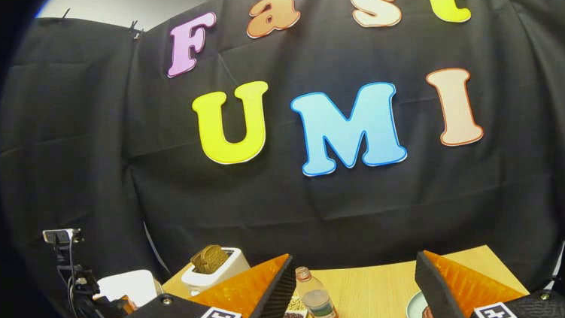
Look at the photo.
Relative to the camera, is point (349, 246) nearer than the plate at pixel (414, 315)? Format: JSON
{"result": false}
